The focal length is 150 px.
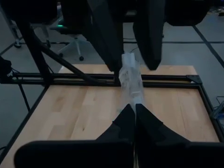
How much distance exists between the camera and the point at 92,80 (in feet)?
2.436

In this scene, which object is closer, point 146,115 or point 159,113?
point 146,115

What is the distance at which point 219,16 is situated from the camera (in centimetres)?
346.8

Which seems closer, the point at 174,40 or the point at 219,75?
the point at 219,75

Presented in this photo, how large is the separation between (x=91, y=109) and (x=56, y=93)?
215 mm

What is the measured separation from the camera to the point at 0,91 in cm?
196.2

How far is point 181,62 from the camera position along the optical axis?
220.3cm

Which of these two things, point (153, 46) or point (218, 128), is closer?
point (153, 46)

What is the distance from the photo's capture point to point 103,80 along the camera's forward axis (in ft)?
2.492

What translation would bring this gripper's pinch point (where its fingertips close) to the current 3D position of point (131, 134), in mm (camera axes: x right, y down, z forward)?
(-6, 2, -45)

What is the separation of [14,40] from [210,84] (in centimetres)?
349.4

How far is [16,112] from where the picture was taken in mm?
1679

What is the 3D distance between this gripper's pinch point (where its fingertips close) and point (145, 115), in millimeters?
25

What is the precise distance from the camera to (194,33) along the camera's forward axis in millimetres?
2835

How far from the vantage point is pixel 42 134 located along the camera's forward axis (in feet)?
1.879

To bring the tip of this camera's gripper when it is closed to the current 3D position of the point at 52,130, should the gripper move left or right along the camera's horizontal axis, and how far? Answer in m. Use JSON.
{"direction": "left", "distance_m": 0.240}

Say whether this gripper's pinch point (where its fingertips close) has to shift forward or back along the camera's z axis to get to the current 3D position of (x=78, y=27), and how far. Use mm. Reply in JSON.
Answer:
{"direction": "forward", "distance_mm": 27}

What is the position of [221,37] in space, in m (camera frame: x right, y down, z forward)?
(2.019, -0.854, 2.691)

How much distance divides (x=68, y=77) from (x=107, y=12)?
743 mm

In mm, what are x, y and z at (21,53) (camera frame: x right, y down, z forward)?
(-1559, -528, 2656)

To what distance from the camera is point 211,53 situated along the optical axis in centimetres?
232.2

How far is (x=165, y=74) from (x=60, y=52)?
2.123 m

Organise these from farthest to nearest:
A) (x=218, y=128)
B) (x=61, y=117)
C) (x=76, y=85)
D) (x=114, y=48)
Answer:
(x=76, y=85) → (x=61, y=117) → (x=218, y=128) → (x=114, y=48)

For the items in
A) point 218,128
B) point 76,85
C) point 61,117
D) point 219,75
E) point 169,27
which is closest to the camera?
point 218,128

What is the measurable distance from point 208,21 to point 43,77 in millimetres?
3794

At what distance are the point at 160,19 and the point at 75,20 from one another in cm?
7.2

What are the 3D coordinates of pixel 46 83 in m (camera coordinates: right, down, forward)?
(-0.333, -0.003, 0.780)
